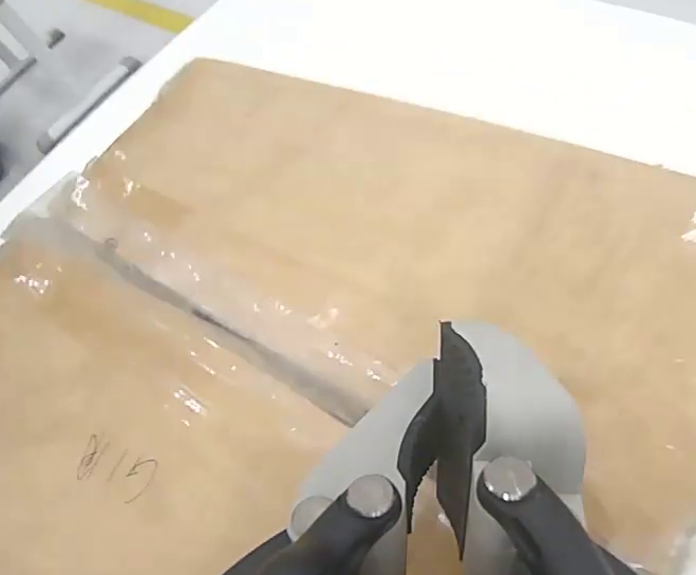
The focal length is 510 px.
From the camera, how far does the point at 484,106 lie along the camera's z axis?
44.5 centimetres

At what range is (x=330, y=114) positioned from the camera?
0.235 m

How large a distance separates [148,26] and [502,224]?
2.435 meters

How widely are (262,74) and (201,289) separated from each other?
12.4 cm

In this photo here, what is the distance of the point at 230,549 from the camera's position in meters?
0.146

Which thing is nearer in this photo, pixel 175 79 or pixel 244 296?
pixel 244 296

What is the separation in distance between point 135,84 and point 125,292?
1.849ft

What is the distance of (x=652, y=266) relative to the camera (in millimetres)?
137

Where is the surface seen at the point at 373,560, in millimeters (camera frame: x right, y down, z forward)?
(3, 44, 77)

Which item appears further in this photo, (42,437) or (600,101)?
(600,101)

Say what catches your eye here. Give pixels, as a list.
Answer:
- clear tape (236, 320)

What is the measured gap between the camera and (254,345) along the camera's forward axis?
18.2 cm

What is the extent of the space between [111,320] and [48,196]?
100 mm

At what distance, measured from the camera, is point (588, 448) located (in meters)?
0.117

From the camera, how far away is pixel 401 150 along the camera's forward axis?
0.205 metres

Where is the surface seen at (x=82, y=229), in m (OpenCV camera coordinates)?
(-0.118, -0.024, 0.253)

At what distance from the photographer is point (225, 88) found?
0.278 m

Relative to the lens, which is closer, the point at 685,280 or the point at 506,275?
the point at 685,280
